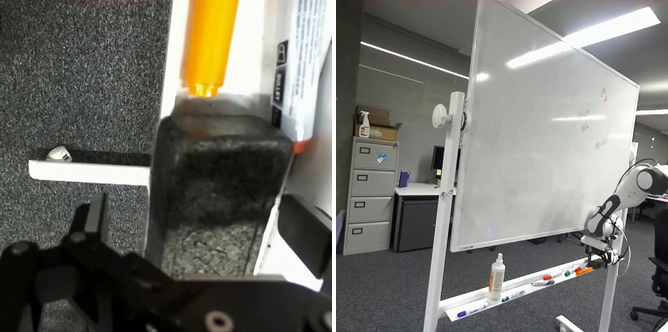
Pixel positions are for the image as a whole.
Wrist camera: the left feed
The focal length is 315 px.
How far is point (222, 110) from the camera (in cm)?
14.1
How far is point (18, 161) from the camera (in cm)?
102.4
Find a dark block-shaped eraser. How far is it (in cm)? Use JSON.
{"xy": [222, 184], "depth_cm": 12.9}
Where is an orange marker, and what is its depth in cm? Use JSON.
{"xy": [210, 41], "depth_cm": 12.4}
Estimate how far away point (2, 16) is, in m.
0.838
